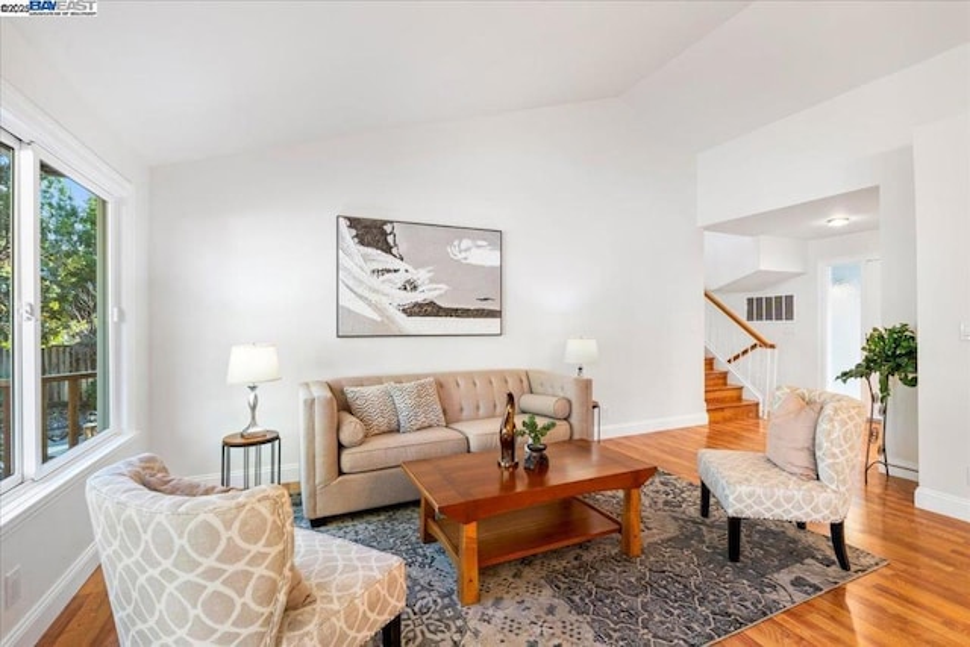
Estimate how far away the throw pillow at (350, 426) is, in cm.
293.8
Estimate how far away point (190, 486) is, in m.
1.31
